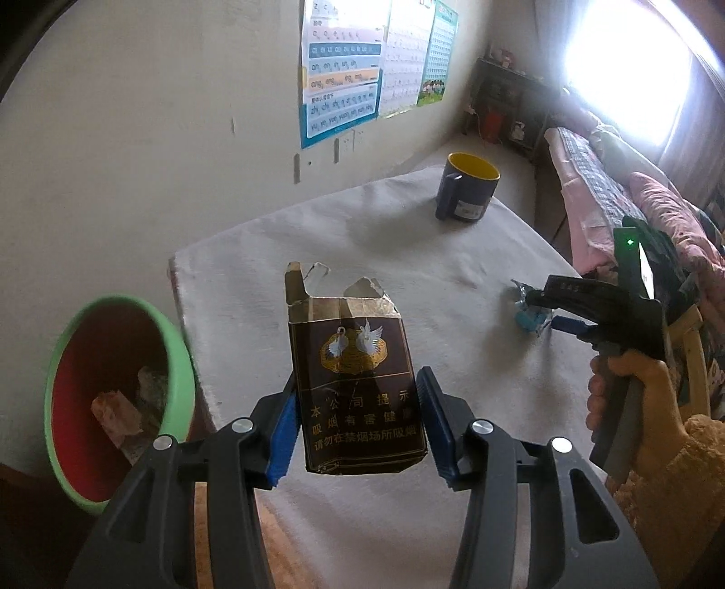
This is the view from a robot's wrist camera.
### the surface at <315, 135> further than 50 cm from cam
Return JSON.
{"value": true}

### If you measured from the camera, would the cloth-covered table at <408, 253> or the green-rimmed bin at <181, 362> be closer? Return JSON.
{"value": "green-rimmed bin"}

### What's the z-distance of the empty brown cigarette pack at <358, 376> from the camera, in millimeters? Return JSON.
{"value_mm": 102}

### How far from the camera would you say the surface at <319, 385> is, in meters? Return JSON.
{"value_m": 0.097}

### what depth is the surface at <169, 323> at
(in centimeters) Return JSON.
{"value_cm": 23.2}

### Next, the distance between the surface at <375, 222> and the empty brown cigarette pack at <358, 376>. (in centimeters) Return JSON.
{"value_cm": 30.2}

